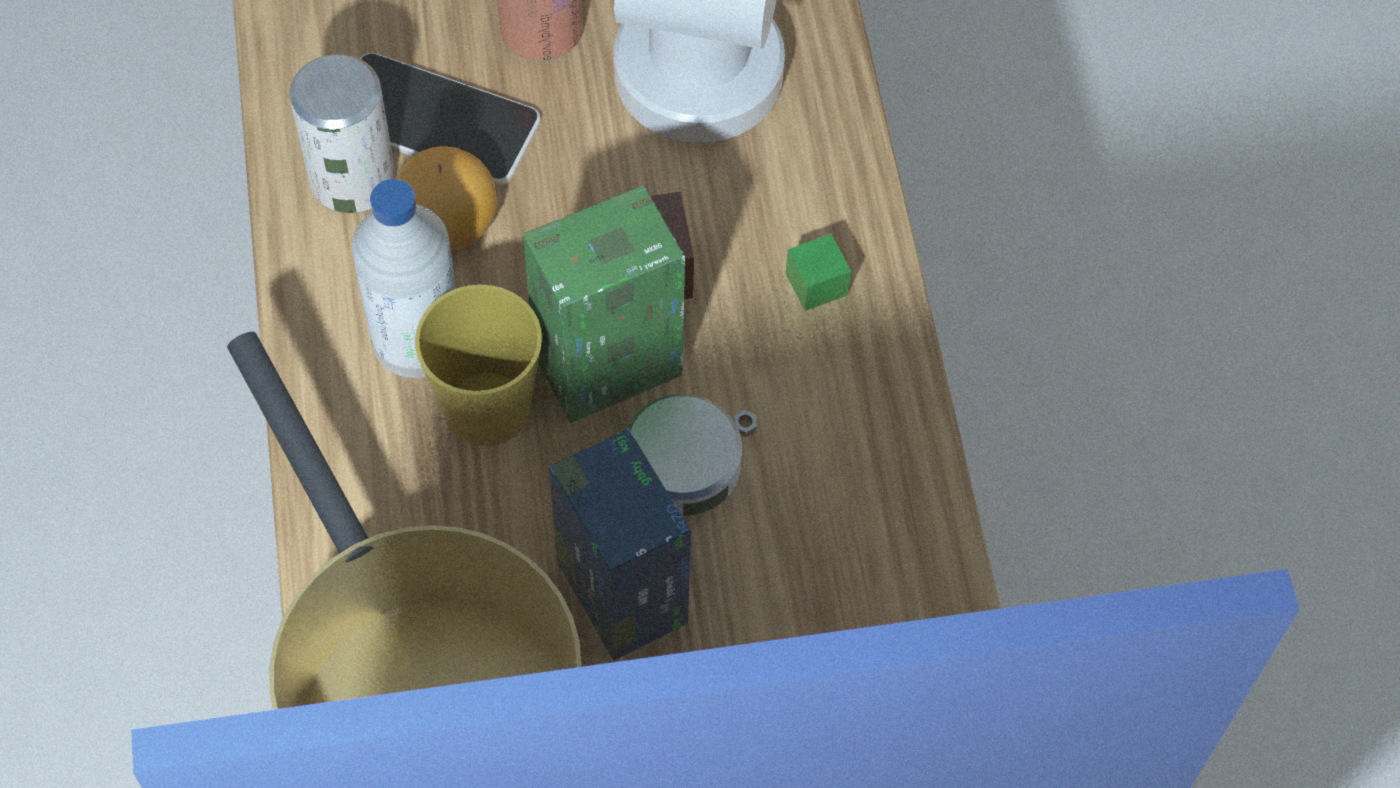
Give the depth of the box near (621, 543) relative to the camera.
A) 73 cm
B) 153 cm
C) 682 cm
D) 323 cm
-> B
how far away is the can near (690, 449) from the camera in this shot
A) 488 cm
B) 100 cm
C) 288 cm
D) 170 cm
-> D
Checking: how far is the bottle near (400, 272) from my camera right now?
A) 100 cm
B) 164 cm
C) 60 cm
-> B
dist the can near (690, 449) to the bottle near (400, 272)?
A) 24 cm
B) 7 cm
C) 16 cm
D) 10 cm
-> A
